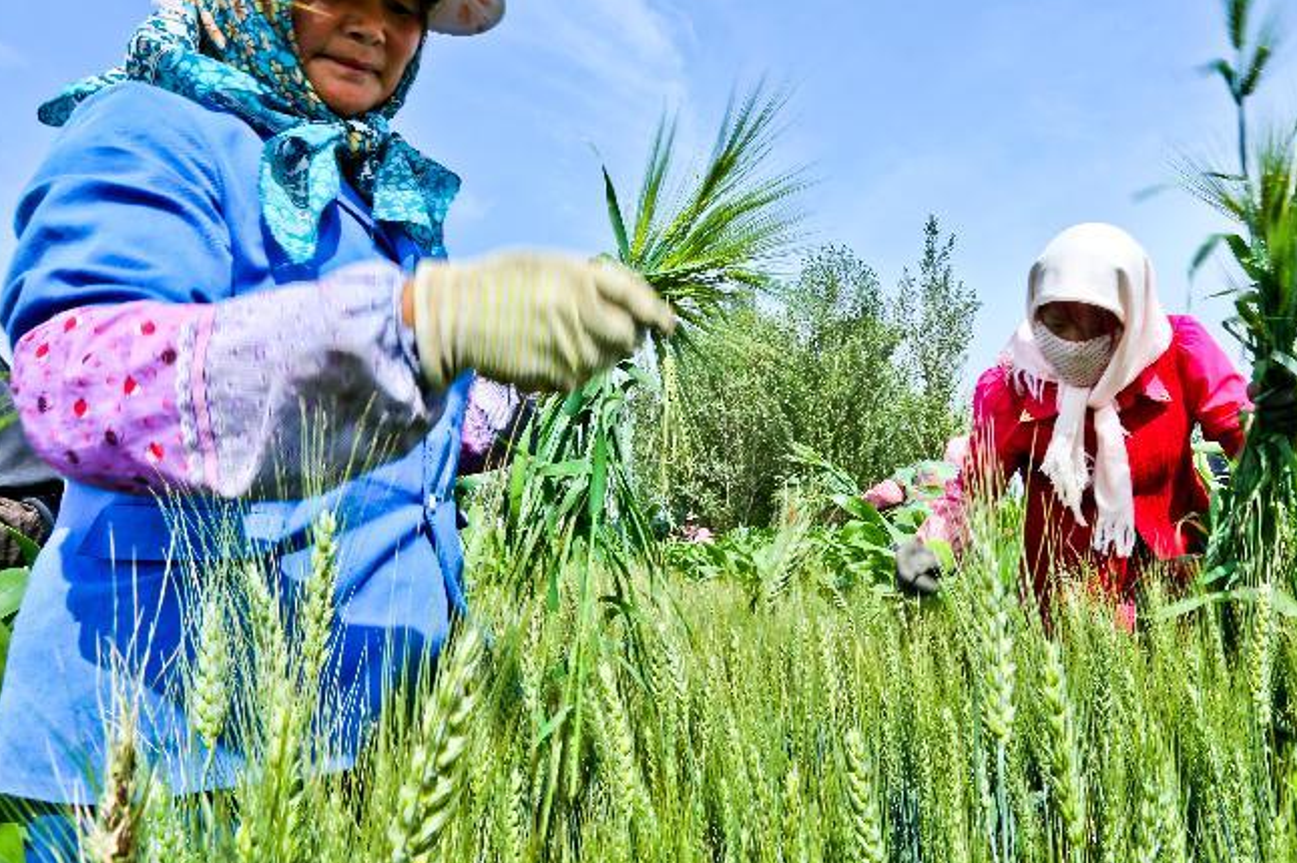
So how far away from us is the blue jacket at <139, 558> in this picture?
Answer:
Approximately 99.3 cm.
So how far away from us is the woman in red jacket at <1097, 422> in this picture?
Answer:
Approximately 228.6 cm.
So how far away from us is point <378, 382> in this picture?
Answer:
Approximately 85.0 cm.
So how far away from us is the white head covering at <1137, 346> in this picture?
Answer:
Approximately 228.6 cm.
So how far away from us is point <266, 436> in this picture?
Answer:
Approximately 85.0 cm.
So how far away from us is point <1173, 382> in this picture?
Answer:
Approximately 228.4 cm.
